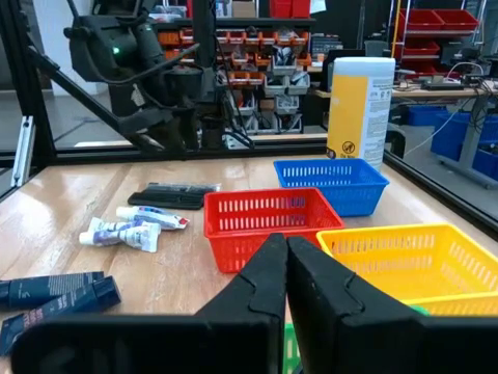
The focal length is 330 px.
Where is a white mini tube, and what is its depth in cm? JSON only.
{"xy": [139, 237], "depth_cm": 43.7}
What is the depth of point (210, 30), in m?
0.651
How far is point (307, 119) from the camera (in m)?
2.660
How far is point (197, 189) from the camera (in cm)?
60.6
